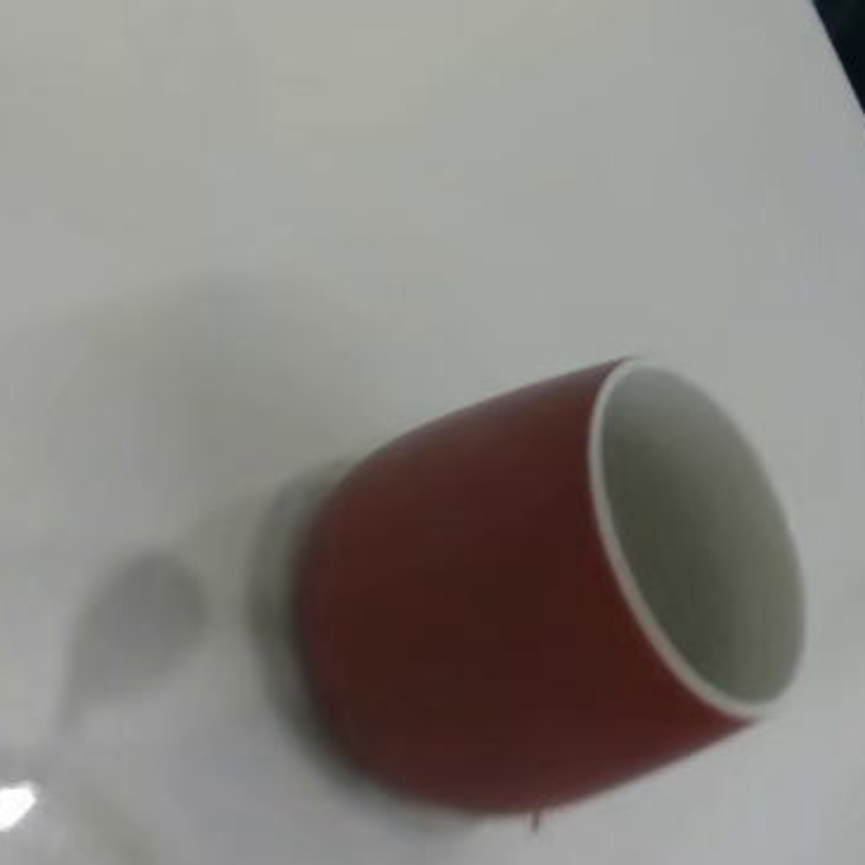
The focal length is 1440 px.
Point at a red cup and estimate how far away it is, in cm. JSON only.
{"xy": [554, 580], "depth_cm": 26.4}
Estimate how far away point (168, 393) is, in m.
0.311
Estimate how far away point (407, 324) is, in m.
0.385
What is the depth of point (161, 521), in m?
0.298
